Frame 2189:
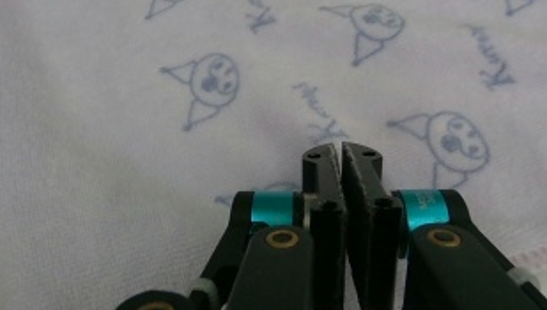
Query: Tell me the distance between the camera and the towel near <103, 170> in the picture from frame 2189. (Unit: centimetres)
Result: 12.9
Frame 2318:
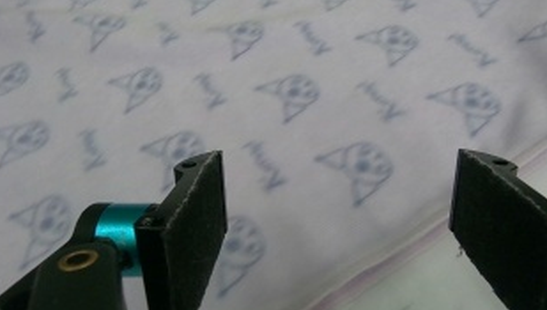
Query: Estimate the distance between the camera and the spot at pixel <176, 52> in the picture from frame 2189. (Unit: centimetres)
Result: 14.9
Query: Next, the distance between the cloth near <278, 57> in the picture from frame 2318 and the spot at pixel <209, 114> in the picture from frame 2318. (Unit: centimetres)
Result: 5.0
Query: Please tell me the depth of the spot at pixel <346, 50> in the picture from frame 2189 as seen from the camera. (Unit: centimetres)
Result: 14.2
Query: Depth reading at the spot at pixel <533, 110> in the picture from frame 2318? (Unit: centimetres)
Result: 16.8
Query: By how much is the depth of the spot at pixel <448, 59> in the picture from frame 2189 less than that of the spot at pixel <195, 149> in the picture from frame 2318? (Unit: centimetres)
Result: 4.5
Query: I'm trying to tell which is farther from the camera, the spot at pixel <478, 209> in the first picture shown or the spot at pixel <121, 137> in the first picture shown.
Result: spot at pixel <121, 137> in the first picture shown
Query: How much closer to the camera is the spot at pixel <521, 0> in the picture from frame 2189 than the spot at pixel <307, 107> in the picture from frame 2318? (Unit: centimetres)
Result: 4.2
